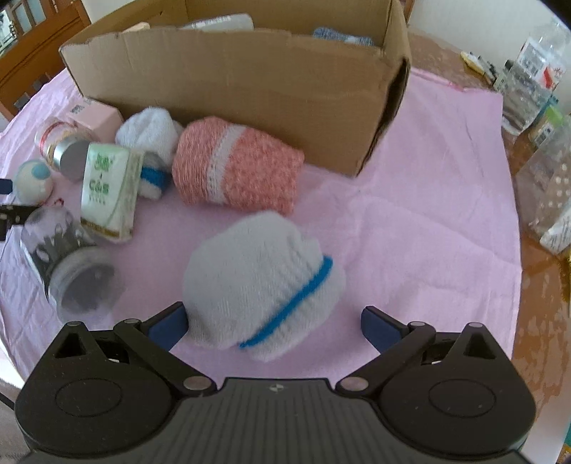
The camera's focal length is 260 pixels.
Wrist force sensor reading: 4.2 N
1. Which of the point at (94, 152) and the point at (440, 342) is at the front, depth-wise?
the point at (440, 342)
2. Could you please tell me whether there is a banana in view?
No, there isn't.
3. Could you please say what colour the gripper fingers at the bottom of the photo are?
Black.
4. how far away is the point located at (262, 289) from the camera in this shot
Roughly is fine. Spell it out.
eleven centimetres
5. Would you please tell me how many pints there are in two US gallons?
16 US pints.
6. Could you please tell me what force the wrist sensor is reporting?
The wrist sensor is reporting a force of 4.2 N.
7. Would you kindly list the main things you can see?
A brown open container, several small wrapped or rounded items, a pink cloth-like surface and black gripper fingers.
